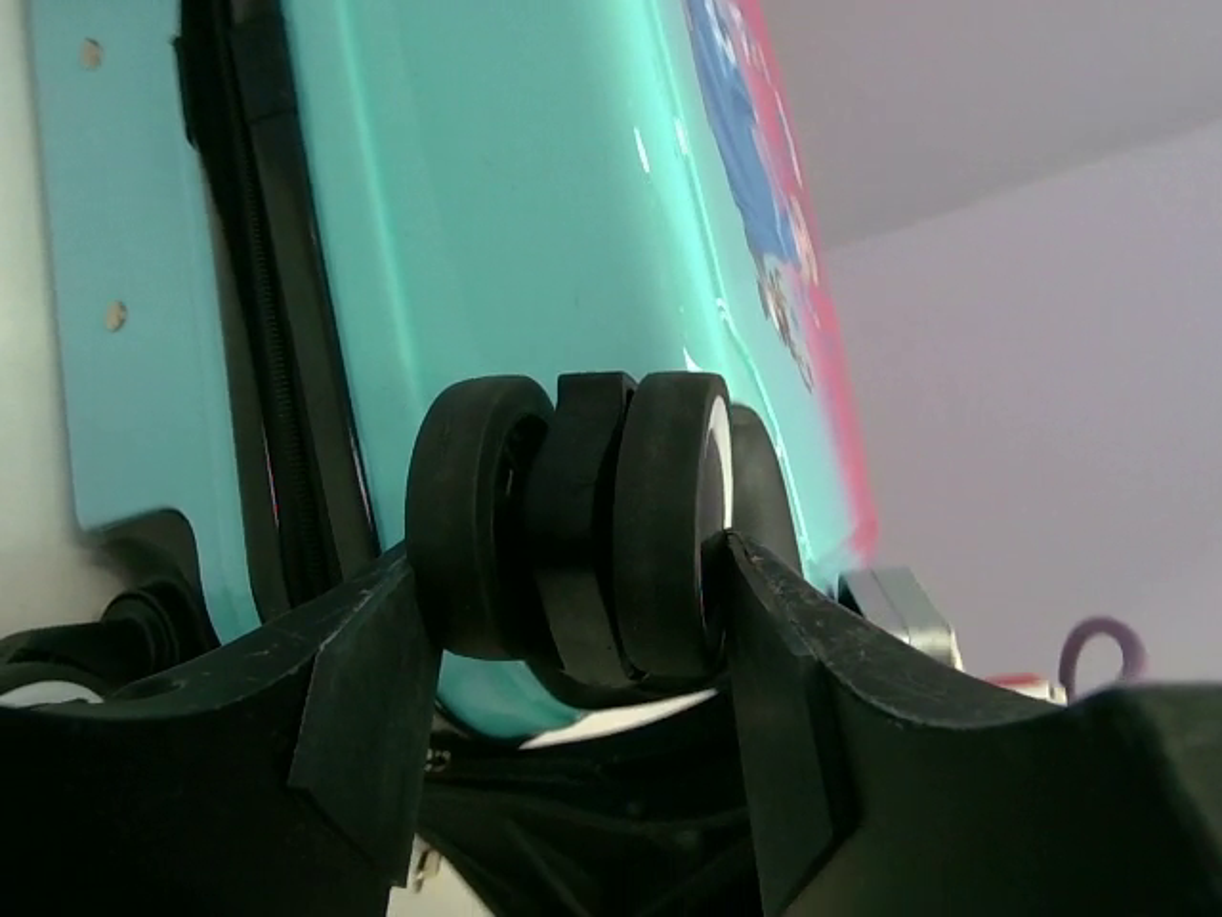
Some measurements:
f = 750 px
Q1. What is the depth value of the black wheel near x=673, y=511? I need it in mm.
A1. 120 millimetres

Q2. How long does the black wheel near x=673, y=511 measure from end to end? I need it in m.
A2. 0.053 metres

